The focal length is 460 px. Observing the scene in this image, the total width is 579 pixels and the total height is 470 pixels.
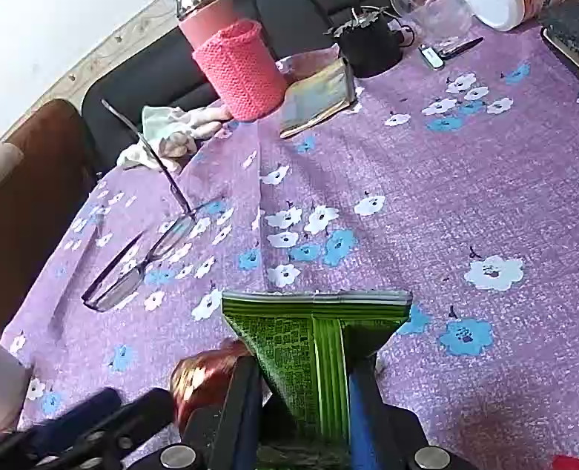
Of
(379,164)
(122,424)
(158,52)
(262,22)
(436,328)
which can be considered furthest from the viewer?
(158,52)

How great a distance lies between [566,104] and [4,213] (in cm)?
156.5

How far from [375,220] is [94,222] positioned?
428mm

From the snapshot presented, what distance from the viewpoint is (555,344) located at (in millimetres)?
158

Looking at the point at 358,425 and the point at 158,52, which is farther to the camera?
the point at 158,52

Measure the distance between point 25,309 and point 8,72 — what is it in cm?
176.2

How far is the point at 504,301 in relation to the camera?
18.6 cm

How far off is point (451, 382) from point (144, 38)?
5.828 ft

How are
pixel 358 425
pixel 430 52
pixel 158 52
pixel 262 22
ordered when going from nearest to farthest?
pixel 358 425 < pixel 430 52 < pixel 262 22 < pixel 158 52

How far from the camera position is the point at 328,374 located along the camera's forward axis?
0.113m

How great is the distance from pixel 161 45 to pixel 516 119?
1.500m

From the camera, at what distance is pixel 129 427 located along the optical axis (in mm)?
172

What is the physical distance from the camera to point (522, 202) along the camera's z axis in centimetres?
21.9

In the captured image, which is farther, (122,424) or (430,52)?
(430,52)

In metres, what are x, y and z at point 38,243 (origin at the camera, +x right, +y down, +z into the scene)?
(-0.879, 0.024, 1.428)

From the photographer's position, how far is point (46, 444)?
188 mm

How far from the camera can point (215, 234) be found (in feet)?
1.243

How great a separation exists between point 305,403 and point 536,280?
0.433ft

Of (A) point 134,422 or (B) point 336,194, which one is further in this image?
(B) point 336,194

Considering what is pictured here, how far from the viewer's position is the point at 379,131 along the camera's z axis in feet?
1.164

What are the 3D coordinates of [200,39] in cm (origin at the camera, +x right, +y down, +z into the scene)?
(-10.2, -22.4, 48.2)

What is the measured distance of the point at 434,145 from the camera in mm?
298

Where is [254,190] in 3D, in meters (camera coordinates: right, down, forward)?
(-0.030, -0.039, 0.392)
